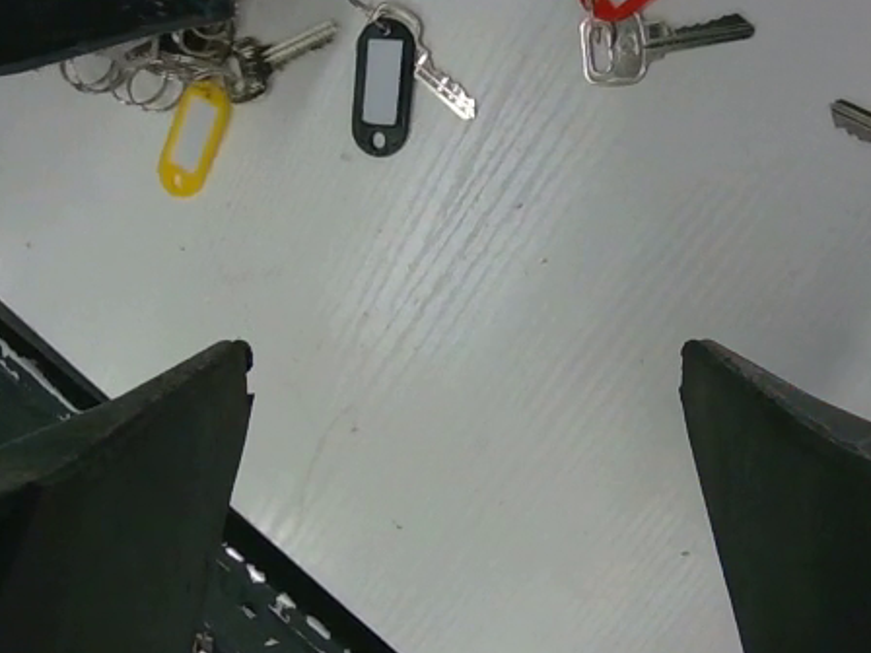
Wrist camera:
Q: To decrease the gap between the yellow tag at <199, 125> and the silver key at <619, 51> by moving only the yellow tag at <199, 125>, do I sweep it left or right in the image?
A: right
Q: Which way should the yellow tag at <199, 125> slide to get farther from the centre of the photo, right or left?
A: left
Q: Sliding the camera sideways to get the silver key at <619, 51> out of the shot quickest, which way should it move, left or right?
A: left
